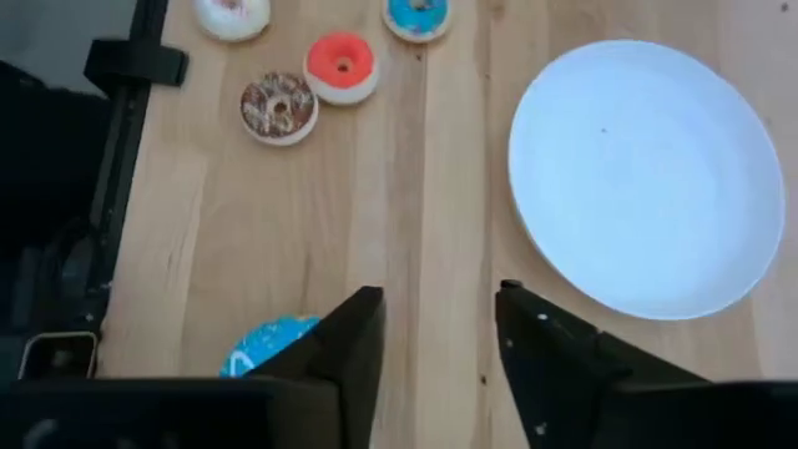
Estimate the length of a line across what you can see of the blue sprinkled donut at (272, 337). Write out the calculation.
True size ≈ 5.3 cm
Opposite edges: (220, 371), (300, 318)
Apparent size = √((300 - 220)² + (371 - 318)²) = 96 px
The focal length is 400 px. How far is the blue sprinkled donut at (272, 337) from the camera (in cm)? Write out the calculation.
Distance from the camera = focal length × true size / apparent size = 400 × 5.3 / 96 = 22.1 cm
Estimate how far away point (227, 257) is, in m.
0.245
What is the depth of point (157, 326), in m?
0.232
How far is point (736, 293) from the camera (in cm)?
25.5
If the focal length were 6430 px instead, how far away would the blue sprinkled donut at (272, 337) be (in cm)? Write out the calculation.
Distance from the camera = focal length × true size / apparent size = 6430 × 5.3 / 96 = 355.0 cm
